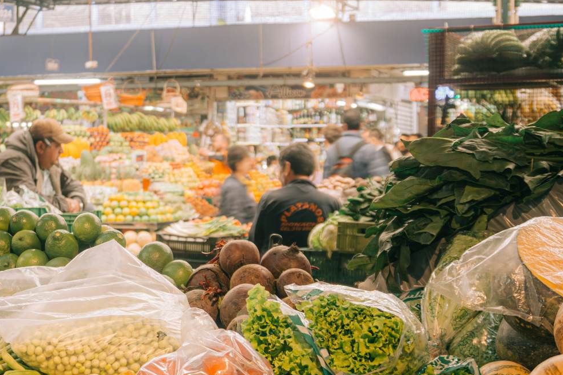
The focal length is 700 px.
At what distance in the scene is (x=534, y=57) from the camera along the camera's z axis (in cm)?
418

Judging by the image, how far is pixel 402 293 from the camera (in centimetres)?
324

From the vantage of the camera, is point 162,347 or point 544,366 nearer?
point 544,366

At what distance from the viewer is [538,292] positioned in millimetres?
2135

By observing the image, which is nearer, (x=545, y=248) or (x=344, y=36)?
(x=545, y=248)

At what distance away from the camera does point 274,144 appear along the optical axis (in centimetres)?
1396

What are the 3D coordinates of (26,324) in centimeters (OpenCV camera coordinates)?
(-93, 50, 242)

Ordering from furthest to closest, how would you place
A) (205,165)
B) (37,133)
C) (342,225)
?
(205,165)
(37,133)
(342,225)

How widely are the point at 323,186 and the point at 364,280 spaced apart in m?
4.22

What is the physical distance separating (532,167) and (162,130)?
11.1 m

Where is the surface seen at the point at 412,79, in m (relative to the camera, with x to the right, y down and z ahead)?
(2.37, -1.98, 13.39)

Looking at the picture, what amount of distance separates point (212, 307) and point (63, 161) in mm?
8530

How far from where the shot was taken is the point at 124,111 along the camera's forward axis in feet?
45.9

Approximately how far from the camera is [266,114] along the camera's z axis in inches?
562

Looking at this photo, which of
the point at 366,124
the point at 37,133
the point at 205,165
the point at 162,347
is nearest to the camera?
the point at 162,347

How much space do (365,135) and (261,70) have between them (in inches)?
125

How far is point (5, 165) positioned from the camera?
6.00 meters

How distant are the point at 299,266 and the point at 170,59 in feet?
38.1

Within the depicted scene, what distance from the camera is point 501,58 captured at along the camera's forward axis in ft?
13.8

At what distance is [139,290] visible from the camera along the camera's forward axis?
2.59 meters

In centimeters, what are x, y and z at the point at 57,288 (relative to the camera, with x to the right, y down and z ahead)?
(-89, 40, 266)

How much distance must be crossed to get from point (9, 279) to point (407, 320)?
1.71 m

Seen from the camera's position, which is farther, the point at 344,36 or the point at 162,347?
the point at 344,36
